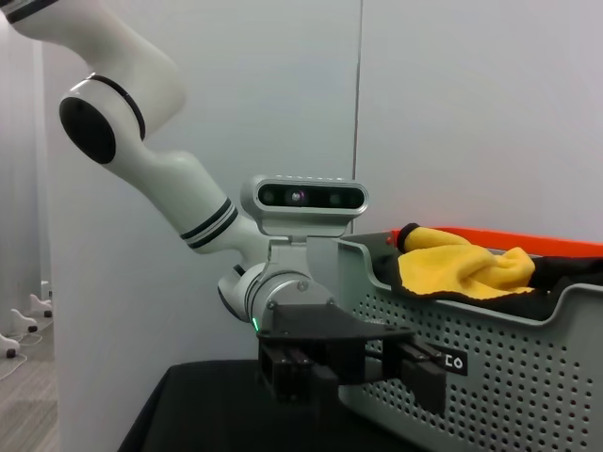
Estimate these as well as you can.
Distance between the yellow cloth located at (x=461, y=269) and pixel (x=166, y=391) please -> Just about 38.6 cm.
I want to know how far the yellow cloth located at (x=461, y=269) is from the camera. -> The yellow cloth located at (x=461, y=269) sits about 57.2 cm away.
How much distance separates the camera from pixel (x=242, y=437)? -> 60.4 cm or so.
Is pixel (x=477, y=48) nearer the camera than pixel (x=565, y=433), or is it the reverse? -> Pixel (x=565, y=433) is nearer.
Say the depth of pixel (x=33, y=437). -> 170.4 cm, roughly.
